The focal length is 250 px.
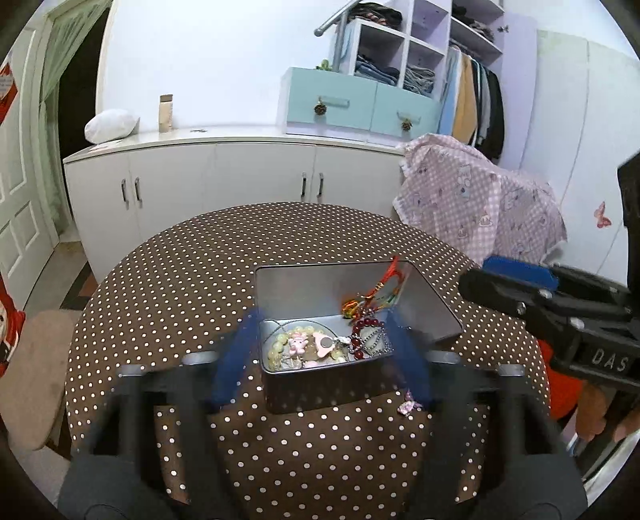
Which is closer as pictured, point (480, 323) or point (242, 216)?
point (480, 323)

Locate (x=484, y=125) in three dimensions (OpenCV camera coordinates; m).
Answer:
(0.877, -0.659, 0.996)

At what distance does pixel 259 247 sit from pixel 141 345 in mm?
198

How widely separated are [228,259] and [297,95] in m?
0.814

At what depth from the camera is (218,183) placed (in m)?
0.854

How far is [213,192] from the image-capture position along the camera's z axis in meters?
0.866

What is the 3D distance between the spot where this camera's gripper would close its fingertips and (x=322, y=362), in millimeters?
82

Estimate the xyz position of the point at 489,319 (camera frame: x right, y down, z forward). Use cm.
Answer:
(21.1, 9.0, 25.0)

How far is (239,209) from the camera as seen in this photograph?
414 mm

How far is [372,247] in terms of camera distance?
365 millimetres

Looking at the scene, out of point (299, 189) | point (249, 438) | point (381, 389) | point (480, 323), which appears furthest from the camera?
point (299, 189)

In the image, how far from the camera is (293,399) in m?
0.135

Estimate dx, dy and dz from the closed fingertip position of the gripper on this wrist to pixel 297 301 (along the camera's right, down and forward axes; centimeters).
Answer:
(-2.1, 1.2, 8.2)

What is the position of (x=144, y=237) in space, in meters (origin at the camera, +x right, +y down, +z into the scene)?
(-0.757, -0.045, 0.861)

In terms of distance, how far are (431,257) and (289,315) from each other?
0.831ft

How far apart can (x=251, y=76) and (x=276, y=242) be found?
3.779 feet

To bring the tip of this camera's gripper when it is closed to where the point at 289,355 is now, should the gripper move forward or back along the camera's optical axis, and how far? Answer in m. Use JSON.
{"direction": "forward", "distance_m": 0.057}

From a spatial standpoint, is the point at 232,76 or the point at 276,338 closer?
the point at 276,338

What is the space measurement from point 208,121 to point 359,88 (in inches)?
31.22

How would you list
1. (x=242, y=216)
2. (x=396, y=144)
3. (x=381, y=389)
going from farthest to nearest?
(x=396, y=144) > (x=242, y=216) > (x=381, y=389)

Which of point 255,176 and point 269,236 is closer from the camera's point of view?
point 269,236

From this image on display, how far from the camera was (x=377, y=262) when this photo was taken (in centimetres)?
21.2

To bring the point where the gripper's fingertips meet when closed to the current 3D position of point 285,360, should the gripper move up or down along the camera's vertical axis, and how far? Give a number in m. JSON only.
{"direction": "down", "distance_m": 0.056}

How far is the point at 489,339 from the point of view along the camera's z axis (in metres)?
0.223

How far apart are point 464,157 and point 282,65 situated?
996 mm

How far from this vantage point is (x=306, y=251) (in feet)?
1.095

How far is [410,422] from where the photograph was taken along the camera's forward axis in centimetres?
14.6
